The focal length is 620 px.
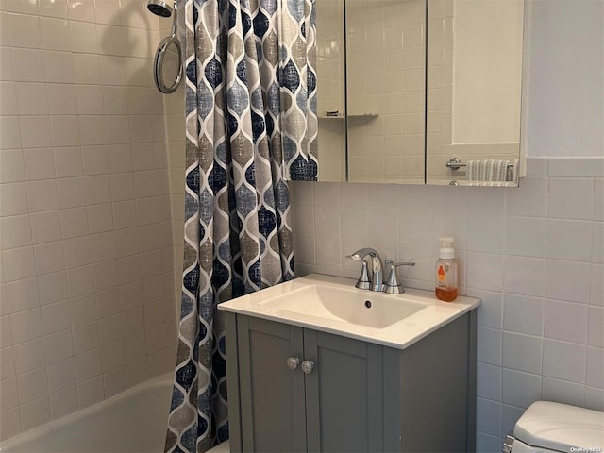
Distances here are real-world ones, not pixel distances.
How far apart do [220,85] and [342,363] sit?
3.08 ft

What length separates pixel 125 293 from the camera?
2.29 meters

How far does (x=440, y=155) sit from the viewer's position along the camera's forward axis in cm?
168

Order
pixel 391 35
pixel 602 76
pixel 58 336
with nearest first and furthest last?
pixel 602 76 → pixel 391 35 → pixel 58 336

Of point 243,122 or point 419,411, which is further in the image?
point 243,122

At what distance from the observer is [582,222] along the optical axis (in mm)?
1530

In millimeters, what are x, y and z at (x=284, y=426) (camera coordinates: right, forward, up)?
(-47, 1683, -538)

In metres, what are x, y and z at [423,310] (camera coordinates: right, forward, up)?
(0.32, 1.64, -0.22)

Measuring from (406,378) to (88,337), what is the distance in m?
1.23

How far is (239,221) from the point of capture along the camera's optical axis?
2010 millimetres

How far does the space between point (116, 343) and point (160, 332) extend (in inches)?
8.3

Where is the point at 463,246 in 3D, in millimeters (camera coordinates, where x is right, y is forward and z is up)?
(451, 1740, -57)

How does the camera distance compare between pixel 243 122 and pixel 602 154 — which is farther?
pixel 243 122

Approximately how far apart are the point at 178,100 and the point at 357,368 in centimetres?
130

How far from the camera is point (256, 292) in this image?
191 cm

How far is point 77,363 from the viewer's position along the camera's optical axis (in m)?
2.16

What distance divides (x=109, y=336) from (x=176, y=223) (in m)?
0.50

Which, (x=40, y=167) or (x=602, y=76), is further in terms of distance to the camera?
(x=40, y=167)

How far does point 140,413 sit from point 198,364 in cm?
56

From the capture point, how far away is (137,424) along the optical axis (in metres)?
2.35

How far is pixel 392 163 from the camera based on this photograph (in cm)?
179

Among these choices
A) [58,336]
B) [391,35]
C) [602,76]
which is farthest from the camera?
[58,336]

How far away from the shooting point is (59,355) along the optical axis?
210 centimetres
